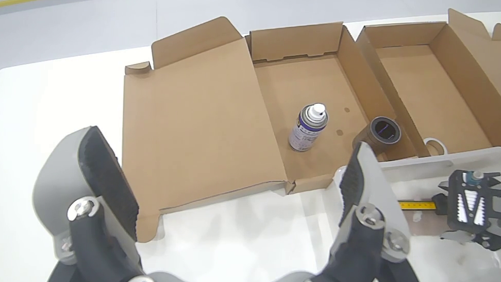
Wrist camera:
Seen from the camera, the small spray can at (313, 118) lies at a depth of fourteen inches.
